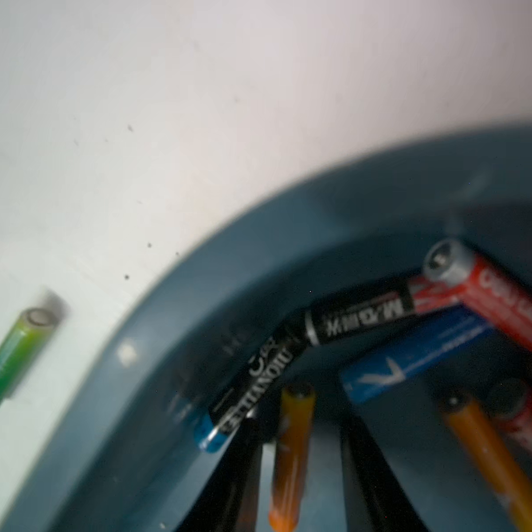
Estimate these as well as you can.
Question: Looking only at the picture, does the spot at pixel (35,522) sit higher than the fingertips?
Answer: no

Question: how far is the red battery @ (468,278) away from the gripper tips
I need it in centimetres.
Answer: 6.7

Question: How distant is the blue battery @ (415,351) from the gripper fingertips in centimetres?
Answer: 4.5

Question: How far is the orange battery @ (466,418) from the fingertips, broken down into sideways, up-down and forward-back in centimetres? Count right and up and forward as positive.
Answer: 4.6, 1.7, -0.7

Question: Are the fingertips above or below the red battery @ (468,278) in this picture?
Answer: below

